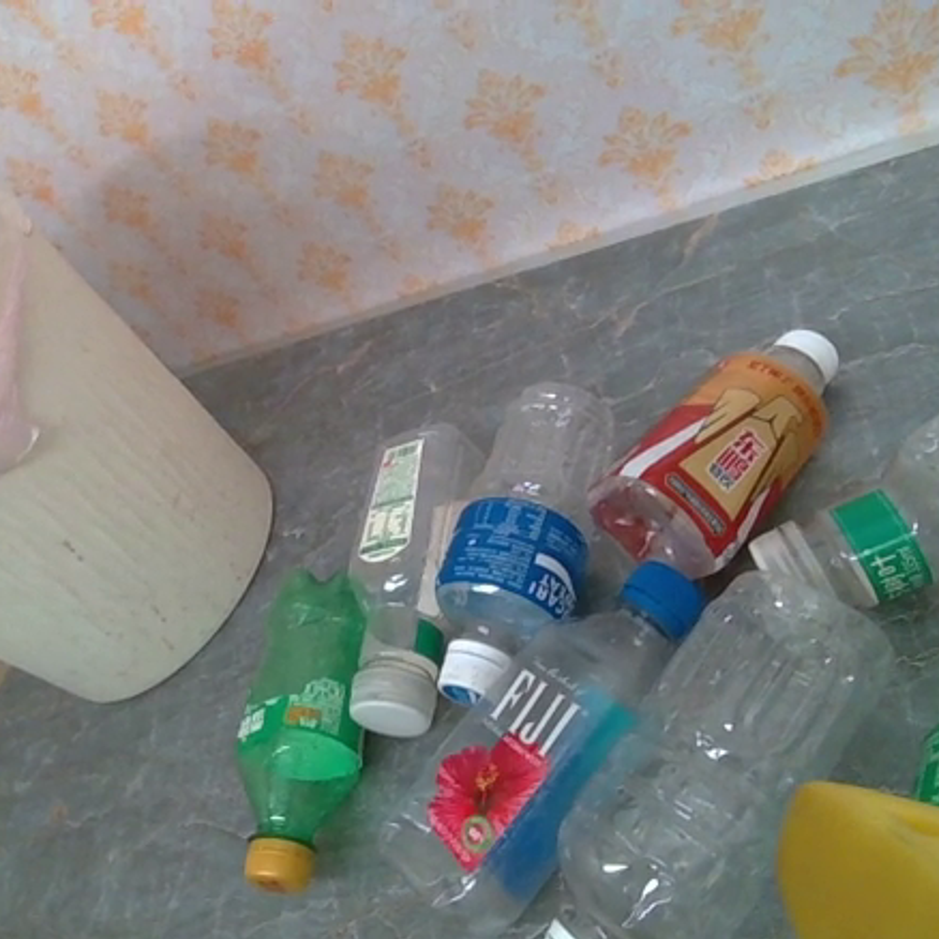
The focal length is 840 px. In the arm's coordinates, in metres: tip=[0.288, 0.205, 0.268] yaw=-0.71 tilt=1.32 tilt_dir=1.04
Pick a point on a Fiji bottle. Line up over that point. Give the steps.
Fiji bottle: pixel (522, 751)
Where the gripper would land: below the picture
Error right in the picture ≈ -0.064 m
Error up in the picture ≈ 0.123 m
Picture right, in the arm's axes = (cos(yaw), sin(yaw)) = (cos(-0.71), sin(-0.71)) = (0.758, -0.652)
Picture up, in the arm's axes = (-sin(yaw), cos(yaw)) = (0.652, 0.758)
Move = error right × picture right + error up × picture up = -0.064 × (0.758, -0.652) + 0.123 × (0.652, 0.758) = (0.032, 0.135) m
New position = tip + move = (0.288, 0.205) + (0.032, 0.135) = (0.320, 0.340) m
Distance to move = √(0.032² + 0.135²) = 0.139 m
Already lined up (within 0.02 m)? 0.139 ≥ 0.02, so no
